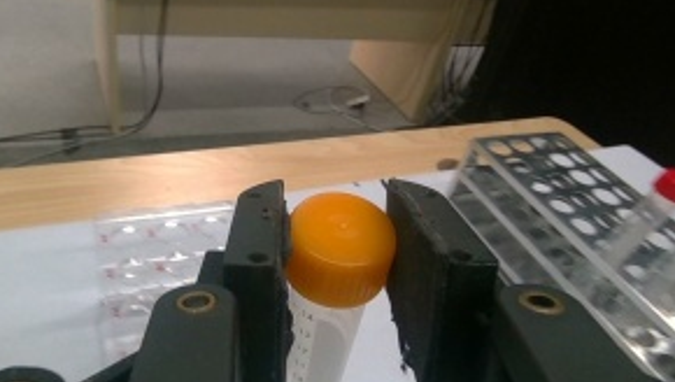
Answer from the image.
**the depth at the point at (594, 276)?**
34.6 cm

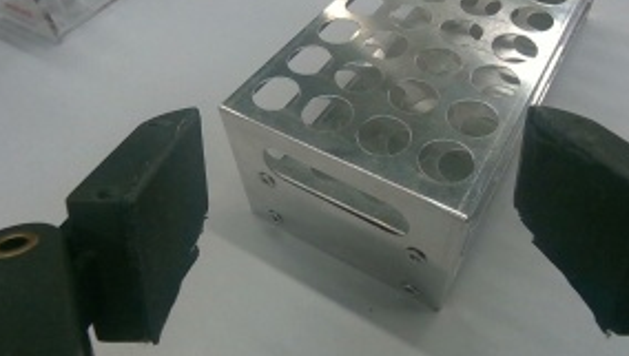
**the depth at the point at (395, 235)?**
18.1 cm

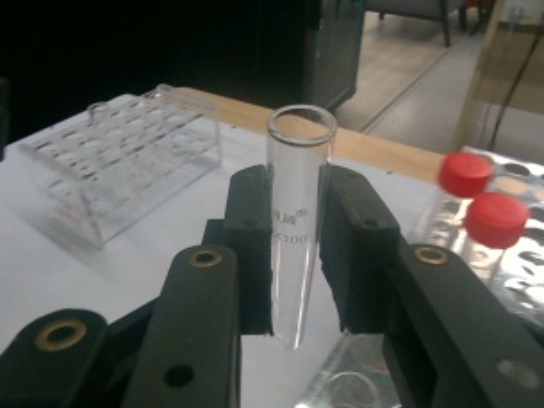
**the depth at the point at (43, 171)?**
32.2 cm

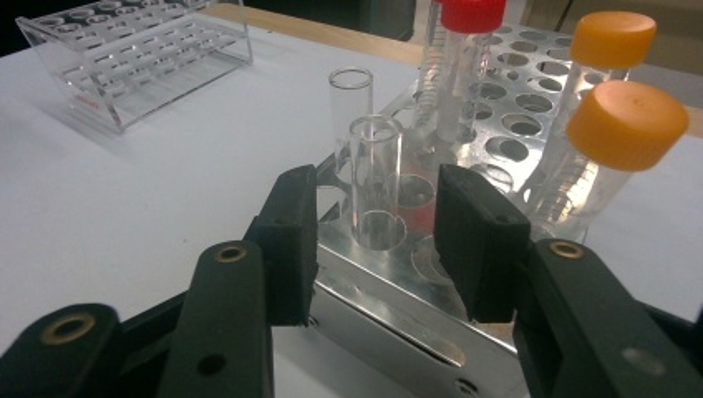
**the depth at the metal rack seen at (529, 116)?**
17.8 cm

